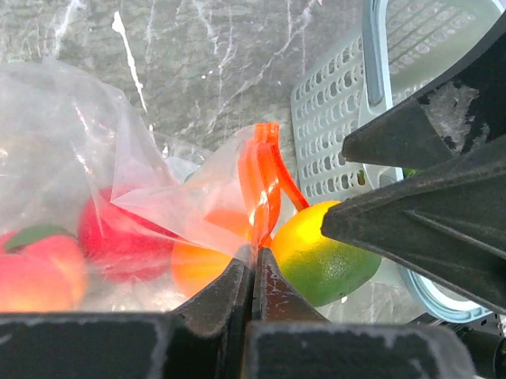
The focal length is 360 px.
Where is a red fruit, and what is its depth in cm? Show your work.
Location: (126, 246)
Opposite edges: (81, 213), (163, 273)
Span in pixels = √((163 − 81)² + (273 − 213)²) = 102 px
True span ≈ 8.9 cm
Distance = focal length × true span / span in pixels = 360 × 8.9 / 102 = 31.4 cm
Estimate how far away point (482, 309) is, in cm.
28.7
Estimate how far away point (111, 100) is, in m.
0.329
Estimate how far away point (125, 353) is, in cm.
3.4
